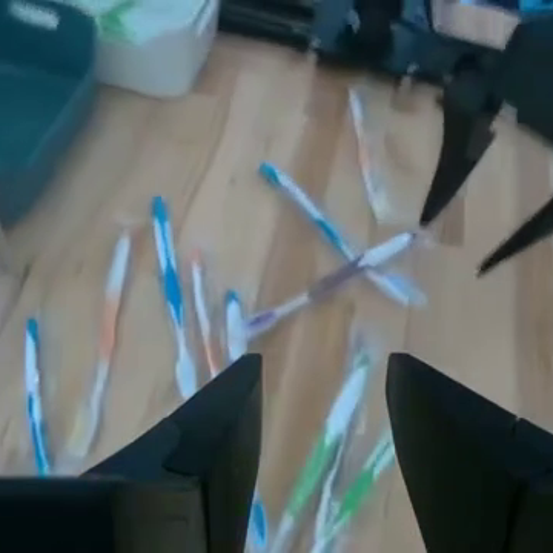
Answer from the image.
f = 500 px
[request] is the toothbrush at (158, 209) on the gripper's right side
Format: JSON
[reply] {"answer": false}
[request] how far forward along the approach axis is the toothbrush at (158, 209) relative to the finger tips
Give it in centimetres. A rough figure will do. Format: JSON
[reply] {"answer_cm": 32}
